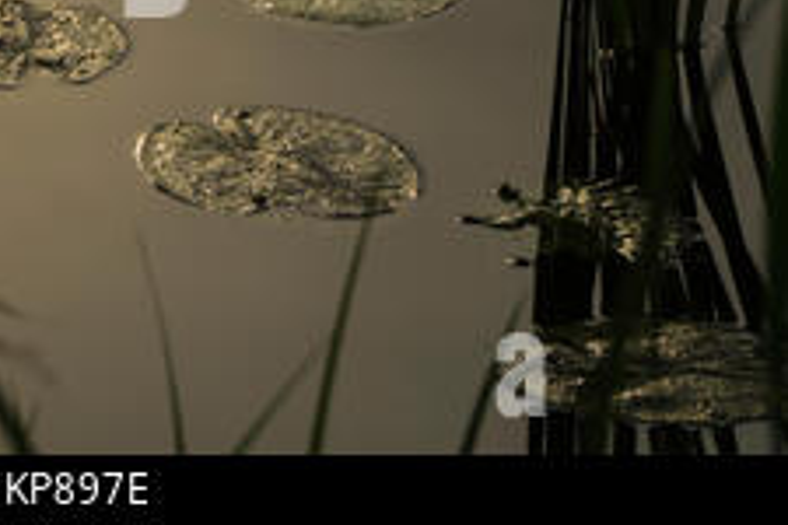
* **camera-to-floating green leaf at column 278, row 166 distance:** 212 centimeters
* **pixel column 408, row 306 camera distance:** 202 centimeters
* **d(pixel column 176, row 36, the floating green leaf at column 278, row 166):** 17 centimeters
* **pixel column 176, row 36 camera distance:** 225 centimeters
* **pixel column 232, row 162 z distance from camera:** 212 centimeters
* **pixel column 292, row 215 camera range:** 208 centimeters
